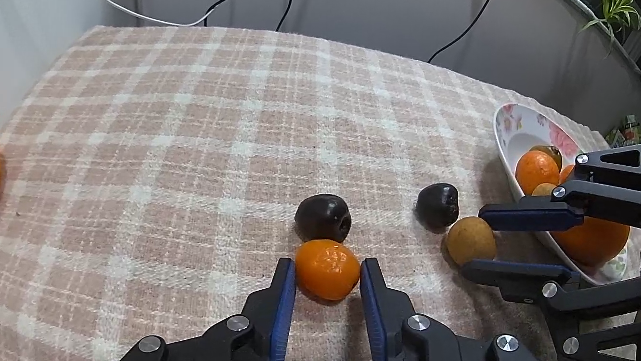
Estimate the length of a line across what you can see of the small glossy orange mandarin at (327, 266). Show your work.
Physical span ≈ 2.5 cm
Edge pixels: (327, 240), (327, 300)
Span in pixels = 300 - 240 = 60 px
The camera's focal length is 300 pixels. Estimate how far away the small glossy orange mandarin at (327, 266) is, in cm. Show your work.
Distance = focal length × physical span / span in pixels = 300 × 2.5 / 60 = 12.5 cm
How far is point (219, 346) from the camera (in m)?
0.067
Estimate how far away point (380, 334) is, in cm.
7.5
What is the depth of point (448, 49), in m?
0.434
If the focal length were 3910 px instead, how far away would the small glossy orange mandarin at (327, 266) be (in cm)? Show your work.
Distance = focal length × physical span / span in pixels = 3910 × 2.5 / 60 = 162.9 cm
